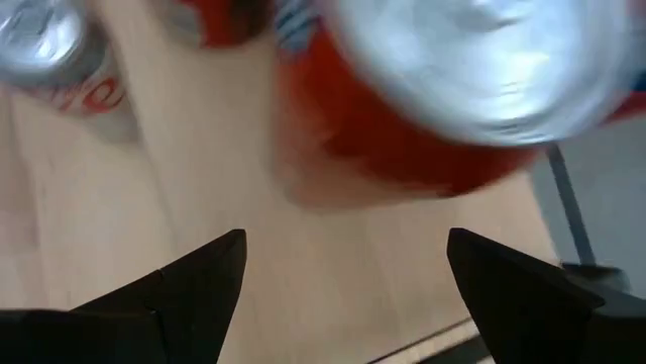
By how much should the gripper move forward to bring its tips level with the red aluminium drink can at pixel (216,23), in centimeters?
about 5.6 cm
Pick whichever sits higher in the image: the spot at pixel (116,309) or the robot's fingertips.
the robot's fingertips
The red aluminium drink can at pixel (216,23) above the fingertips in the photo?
yes
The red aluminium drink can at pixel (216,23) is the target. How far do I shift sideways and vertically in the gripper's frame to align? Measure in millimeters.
54 mm to the left, 70 mm up
